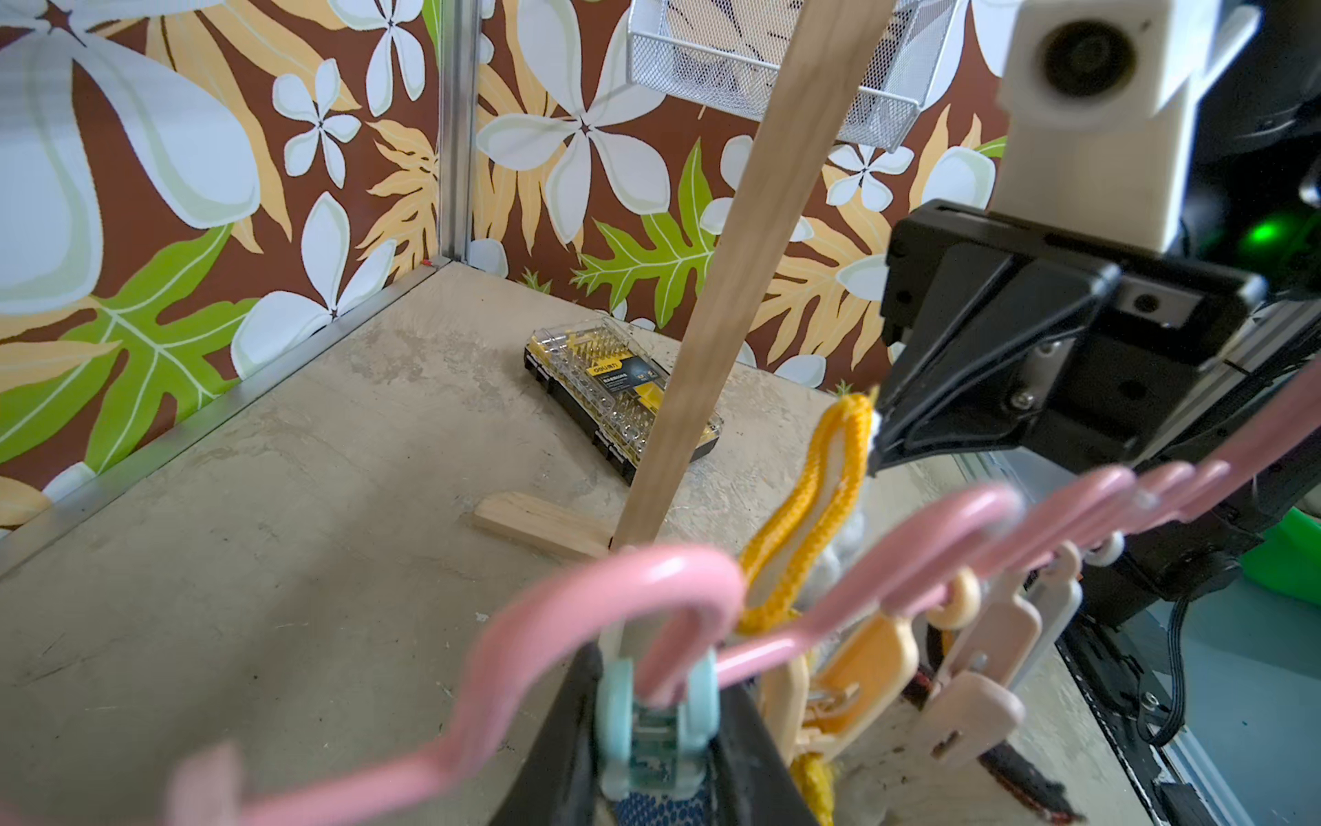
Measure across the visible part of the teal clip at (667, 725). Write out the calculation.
True size ~ 1.9 cm
Opposite edges: (594, 728), (719, 723)
Size in pixels = sqrt((719 - 594)**2 + (728 - 723)**2) = 125 px
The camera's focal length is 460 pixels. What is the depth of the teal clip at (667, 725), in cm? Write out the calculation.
Distance from the camera = focal length * true size / size in pixels = 460 * 1.9 / 125 = 7.0 cm
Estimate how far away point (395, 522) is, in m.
0.316
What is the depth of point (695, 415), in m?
0.252
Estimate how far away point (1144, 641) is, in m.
0.432
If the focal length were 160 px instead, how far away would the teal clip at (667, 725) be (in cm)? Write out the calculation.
Distance from the camera = focal length * true size / size in pixels = 160 * 1.9 / 125 = 2.4 cm
